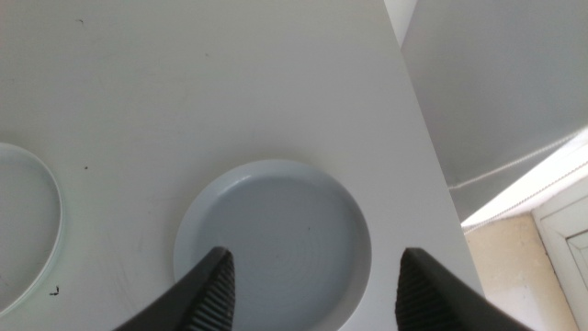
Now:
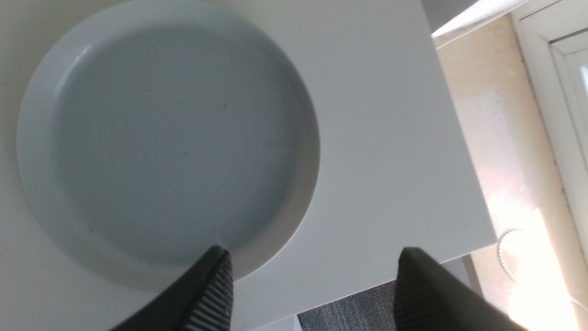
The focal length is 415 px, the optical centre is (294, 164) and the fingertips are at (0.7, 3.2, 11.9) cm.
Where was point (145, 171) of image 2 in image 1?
[249, 264]
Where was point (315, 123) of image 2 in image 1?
[369, 243]
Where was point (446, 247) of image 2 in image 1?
out of view
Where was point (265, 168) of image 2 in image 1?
[331, 272]
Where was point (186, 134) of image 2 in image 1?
[280, 244]
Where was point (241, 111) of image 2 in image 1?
[319, 233]
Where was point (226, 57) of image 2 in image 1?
[314, 198]
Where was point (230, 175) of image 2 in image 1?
[306, 274]
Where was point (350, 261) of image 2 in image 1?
out of view
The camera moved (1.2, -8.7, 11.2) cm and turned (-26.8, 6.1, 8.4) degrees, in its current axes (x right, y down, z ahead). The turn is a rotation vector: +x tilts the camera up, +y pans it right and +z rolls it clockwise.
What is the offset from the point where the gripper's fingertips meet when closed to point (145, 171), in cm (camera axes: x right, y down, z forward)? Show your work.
Match in image 1: (249, 264)
Lens distortion: small
With the camera's turn undone = (249, 264) rotated by (26.8, -6.1, -8.4) degrees = (204, 76)
Shift in y = 76 − 171 = -95 px
Pixels from centre = 76 − 164 = -88 px
Depth = (focal length × move down − pixels from centre × move ahead) ÷ shift = (415 × (-8.7) − (-88) × 11.2) ÷ (-95) = (-3610.5 − (-985.6)) ÷ (-95) = -2624.9 ÷ (-95) = 27.6 cm
Right of the camera = (x − centre x) × depth ÷ focal length = (145 − 294) × 27.6 ÷ 415 = -9.9 cm
Down from the camera = (y − centre y) × depth ÷ focal length = (171 − 164) × 27.6 ÷ 415 = 0.5 cm
Offset = (right, down, depth) − fingertips = (-9.9, 0.5, 27.6) − (0.7, 3.2, 11.9) = (-10.6, -2.7, 15.7) cm
Between the fingers? no
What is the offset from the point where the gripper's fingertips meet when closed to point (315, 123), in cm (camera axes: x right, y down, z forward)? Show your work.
Match in image 1: (369, 243)
Lens distortion: small
With the camera's turn undone = (369, 243) rotated by (26.8, -6.1, -8.4) degrees = (321, 37)
Shift in y = 37 − 123 = -86 px
Pixels from centre = 37 − 164 = -127 px
Depth = (focal length × move down − pixels from centre × move ahead) ÷ shift = (415 × (-8.7) − (-127) × 11.2) ÷ (-86) = (-3610.5 − (-1422.4)) ÷ (-86) = -2188.1 ÷ (-86) = 25.4 cm
Right of the camera = (x − centre x) × depth ÷ focal length = (315 − 294) × 25.4 ÷ 415 = 1.3 cm
Down from the camera = (y − centre y) × depth ÷ focal length = (123 − 164) × 25.4 ÷ 415 = -2.5 cm
Offset = (right, down, depth) − fingertips = (1.3, -2.5, 25.4) − (0.7, 3.2, 11.9) = (0.6, -5.7, 13.5) cm
Between the fingers? no
